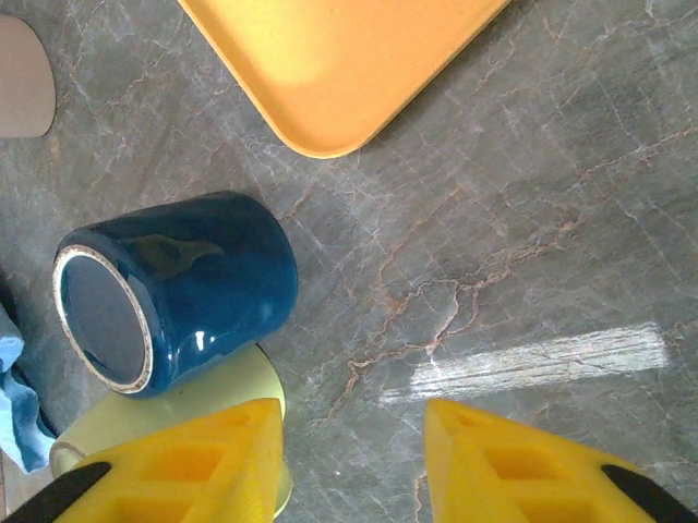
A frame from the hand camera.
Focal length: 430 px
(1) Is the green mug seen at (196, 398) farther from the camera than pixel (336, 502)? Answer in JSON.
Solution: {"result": false}
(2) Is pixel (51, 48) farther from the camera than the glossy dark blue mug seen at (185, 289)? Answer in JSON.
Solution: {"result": true}
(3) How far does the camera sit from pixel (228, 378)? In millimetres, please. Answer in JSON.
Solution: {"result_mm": 242}
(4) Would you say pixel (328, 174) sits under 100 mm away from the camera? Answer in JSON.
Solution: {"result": false}
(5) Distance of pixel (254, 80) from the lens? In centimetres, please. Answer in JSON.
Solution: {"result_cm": 20.3}
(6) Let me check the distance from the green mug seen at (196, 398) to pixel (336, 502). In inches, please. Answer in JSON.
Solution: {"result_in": 4.7}
